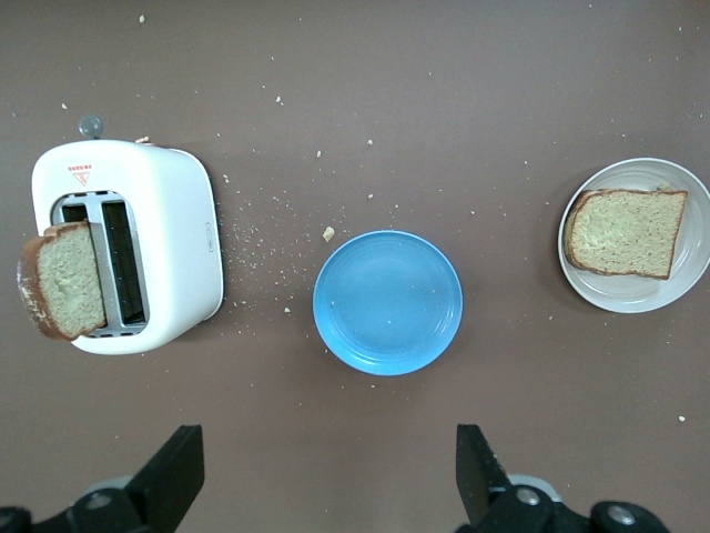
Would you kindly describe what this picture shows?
Seen from above, a brown surface scattered with crumbs holds a white appliance with a piece of bread at its slots, an empty blue plate, and a white plate with bread on it, with two dark robot arms or grippers at the bottom edge.

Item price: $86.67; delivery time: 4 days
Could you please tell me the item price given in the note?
The item price is $86.67.

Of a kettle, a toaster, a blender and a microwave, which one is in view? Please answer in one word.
Toaster

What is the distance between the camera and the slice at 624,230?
54.3 centimetres

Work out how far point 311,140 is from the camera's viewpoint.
56.3 centimetres

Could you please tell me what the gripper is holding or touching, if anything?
Nothing at all

